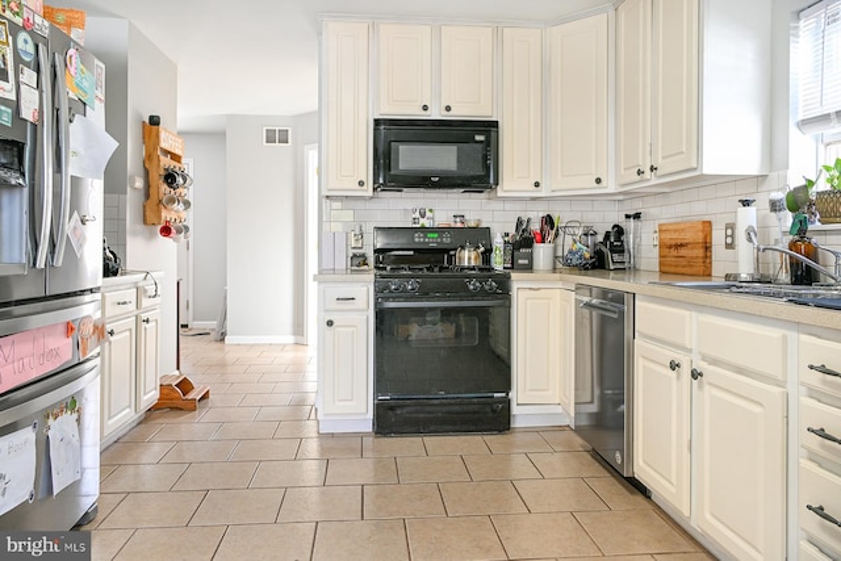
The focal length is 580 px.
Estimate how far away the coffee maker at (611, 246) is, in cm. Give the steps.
Edges: (612, 224), (612, 270)
True span: about 27.8 cm
Apparent span = 270 - 224 = 46 px
Distance = focal length * true span / apparent span = 580 * 27.8 / 46 = 350.5 cm
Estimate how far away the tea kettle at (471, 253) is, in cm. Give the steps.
Edges: (455, 255), (482, 255)
True span: about 16.9 cm
Apparent span = 482 - 455 = 27 px
Distance = focal length * true span / apparent span = 580 * 16.9 / 27 = 363.0 cm
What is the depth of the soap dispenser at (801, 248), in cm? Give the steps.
Edges: (801, 212), (804, 284)
True span: about 26.3 cm
Apparent span = sqrt((804 - 801)^2 + (284 - 212)^2) = 72 px
Distance = focal length * true span / apparent span = 580 * 26.3 / 72 = 211.9 cm
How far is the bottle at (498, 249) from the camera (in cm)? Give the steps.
Edges: (498, 232), (497, 270)
True span: about 23.7 cm
Apparent span = sqrt((498 - 497)^2 + (270 - 232)^2) = 38 px
Distance = focal length * true span / apparent span = 580 * 23.7 / 38 = 361.7 cm
